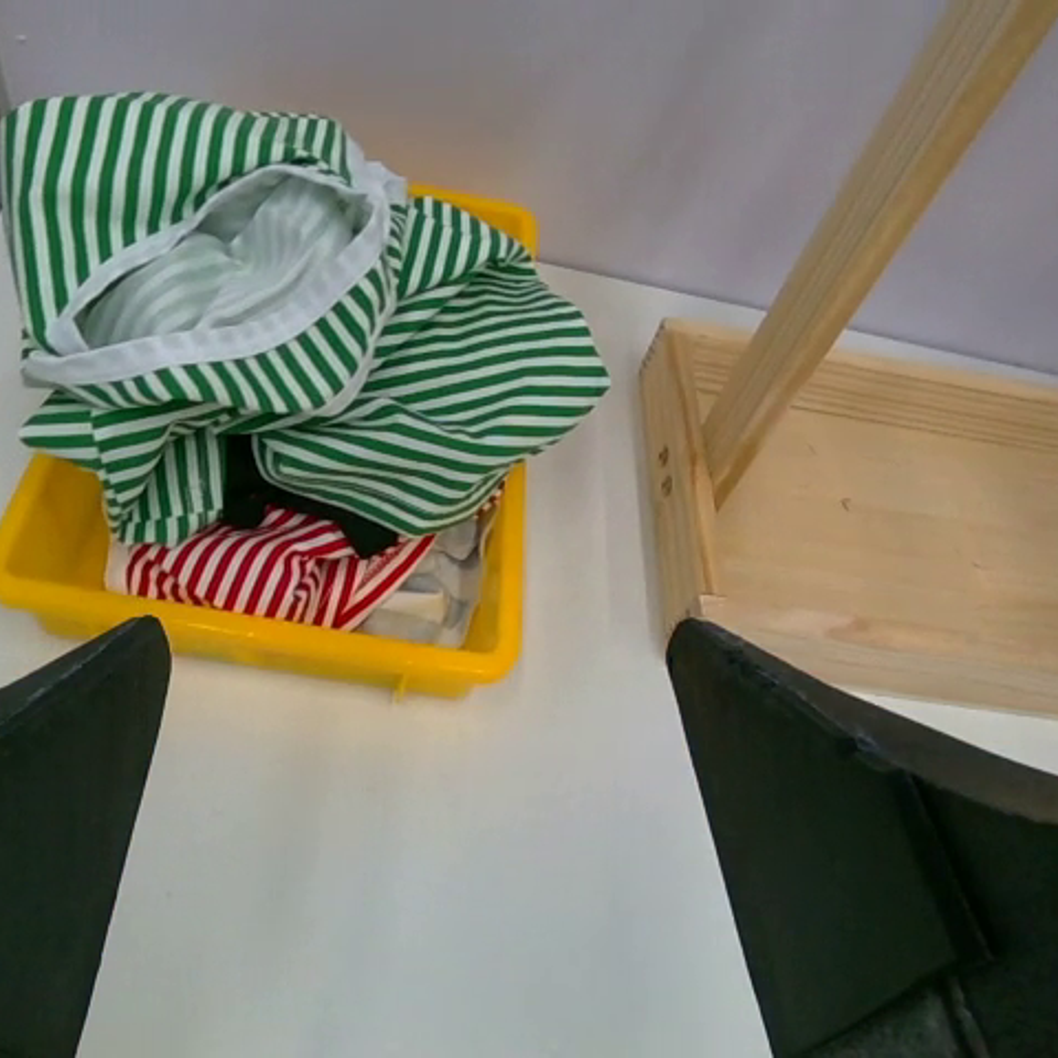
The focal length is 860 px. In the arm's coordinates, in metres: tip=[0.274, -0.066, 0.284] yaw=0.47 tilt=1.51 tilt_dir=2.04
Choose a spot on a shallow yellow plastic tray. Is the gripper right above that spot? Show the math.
Shallow yellow plastic tray: at (236, 640)
Where the gripper would land: (328, 963)
Error right in the picture ≈ -0.055 m
Error up in the picture ≈ 0.123 m
Picture right, in the arm's axes = (cos(yaw), sin(yaw)) = (cos(0.47), sin(0.47)) = (0.892, 0.453)
Picture up, in the arm's axes = (-sin(yaw), cos(yaw)) = (-0.453, 0.892)
Move = error right · picture right + error up · picture up = -0.055 · (0.892, 0.453) + 0.123 · (-0.453, 0.892) = (-0.105, 0.085) m
New position = tip + move = (0.274, -0.066) + (-0.105, 0.085) = (0.169, 0.019) m
Length of the move = √((-0.105)² + 0.085²) = 0.135 m
Lined up (within 0.02 m)? 0.135 ≥ 0.02, so no
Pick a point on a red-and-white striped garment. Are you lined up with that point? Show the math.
Red-and-white striped garment: at (258, 563)
Where the gripper would land: (328, 963)
Error right in the picture ≈ -0.050 m
Error up in the picture ≈ 0.152 m
Picture right, in the arm's axes = (cos(yaw), sin(yaw)) = (cos(0.47), sin(0.47)) = (0.892, 0.453)
Picture up, in the arm's axes = (-sin(yaw), cos(yaw)) = (-0.453, 0.892)
Move = error right · picture right + error up · picture up = -0.050 · (0.892, 0.453) + 0.152 · (-0.453, 0.892) = (-0.113, 0.113) m
New position = tip + move = (0.274, -0.066) + (-0.113, 0.113) = (0.161, 0.047) m
Length of the move = √((-0.113)² + 0.113²) = 0.160 m
Lined up (within 0.02 m)? 0.160 ≥ 0.02, so no
